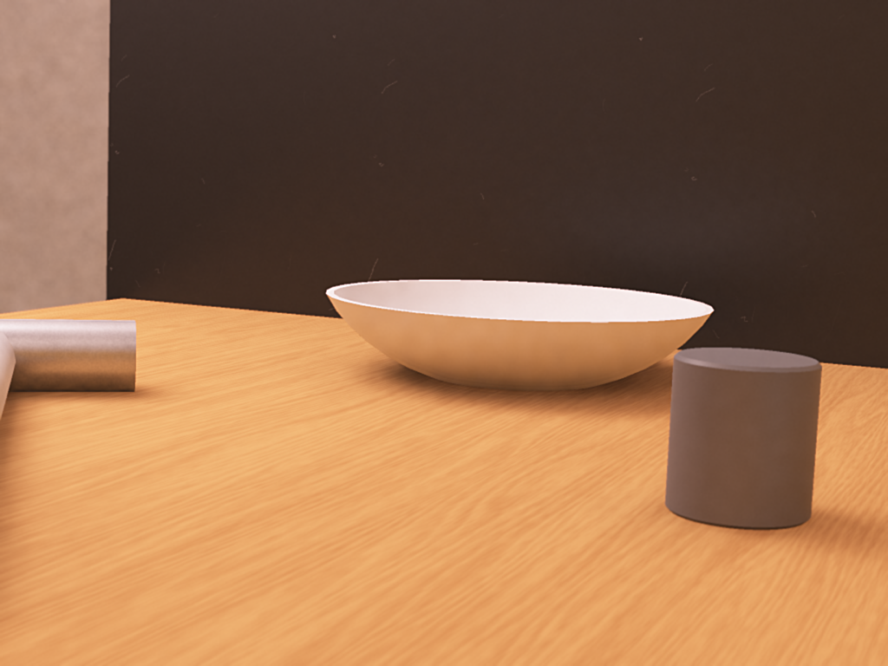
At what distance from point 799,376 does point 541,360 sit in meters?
0.19

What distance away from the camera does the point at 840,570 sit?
34.8 centimetres

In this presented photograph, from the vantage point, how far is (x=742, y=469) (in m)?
0.38

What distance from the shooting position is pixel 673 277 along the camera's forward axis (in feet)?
2.42

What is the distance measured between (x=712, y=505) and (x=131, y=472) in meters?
0.16

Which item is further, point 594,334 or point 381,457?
point 594,334

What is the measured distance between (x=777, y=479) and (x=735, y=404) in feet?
0.07

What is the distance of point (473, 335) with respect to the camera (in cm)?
55.4

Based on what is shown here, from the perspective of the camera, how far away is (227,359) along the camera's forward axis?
2.118 ft

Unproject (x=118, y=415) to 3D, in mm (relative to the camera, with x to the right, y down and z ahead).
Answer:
(-112, 28, 504)

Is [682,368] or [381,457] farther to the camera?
[381,457]

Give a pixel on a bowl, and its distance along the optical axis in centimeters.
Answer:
[518,341], 55.3 centimeters

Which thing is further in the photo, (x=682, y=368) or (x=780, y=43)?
(x=780, y=43)

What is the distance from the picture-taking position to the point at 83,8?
3435 millimetres

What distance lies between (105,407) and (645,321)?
203 millimetres

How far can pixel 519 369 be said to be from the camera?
22.37 inches

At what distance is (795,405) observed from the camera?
14.96 inches

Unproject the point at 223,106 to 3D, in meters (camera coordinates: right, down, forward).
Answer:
(-0.125, -0.128, 0.833)
